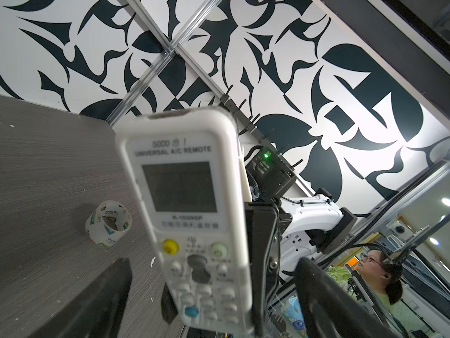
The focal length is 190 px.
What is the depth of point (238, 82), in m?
0.793
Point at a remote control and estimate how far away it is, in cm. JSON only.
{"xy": [178, 149], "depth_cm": 6.7}
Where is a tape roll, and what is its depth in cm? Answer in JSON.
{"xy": [105, 233], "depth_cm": 40.2}
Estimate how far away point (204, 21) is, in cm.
82.6
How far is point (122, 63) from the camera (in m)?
0.730
